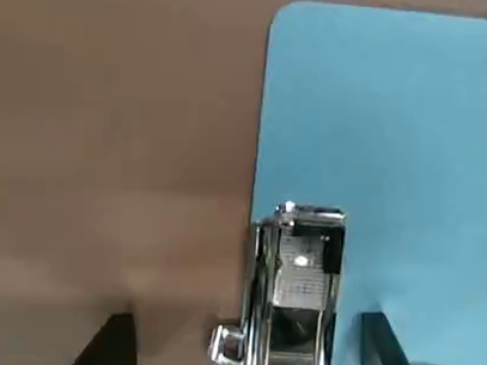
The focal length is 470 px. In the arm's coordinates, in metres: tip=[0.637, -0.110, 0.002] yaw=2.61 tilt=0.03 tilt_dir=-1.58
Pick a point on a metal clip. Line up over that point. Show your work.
Metal clip: at (279, 348)
Going straight down, the gripper lands at: (251, 322)
Gap right in the image ≈ 0.010 m
Gap up in the image ≈ -0.002 m
Image right, in the arm's axes = (cos(yaw), sin(yaw)) = (cos(2.61), sin(2.61)) = (-0.862, 0.507)
Image up, in the arm's axes = (-sin(yaw), cos(yaw)) = (-0.507, -0.862)
Move = gap right · image right + gap up · image up = 0.010 · (-0.862, 0.507) + (-0.002) · (-0.507, -0.862) = (-0.008, 0.007) m
Goal = tip + move = (0.637, -0.110) + (-0.008, 0.007) = (0.629, -0.103) m
Distance to move = √((-0.008)² + 0.007²) = 0.011 m
Lined up already (within 0.02 m)? 0.011 < 0.02, so yes
